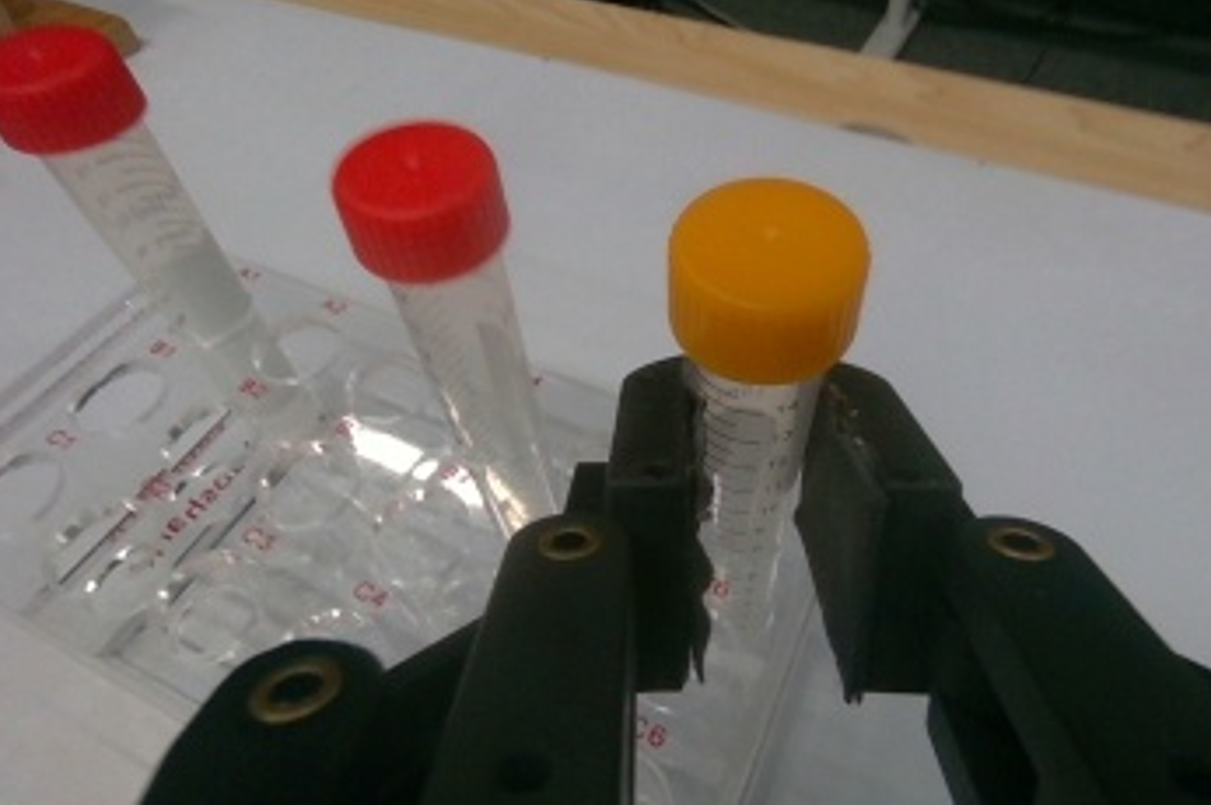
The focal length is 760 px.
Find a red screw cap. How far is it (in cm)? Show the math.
Pixel: (50, 78)
Edge pixels: (21, 34), (87, 145)
Size in the image = √((87 - 21)² + (145 - 34)²) = 129 px
Actual size ≈ 2.0 cm
Depth = focal length × actual size / size in the image = 760 × 2.0 / 129 = 11.8 cm
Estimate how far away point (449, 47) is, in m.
0.363
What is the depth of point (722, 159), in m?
0.305
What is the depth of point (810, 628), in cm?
18.7
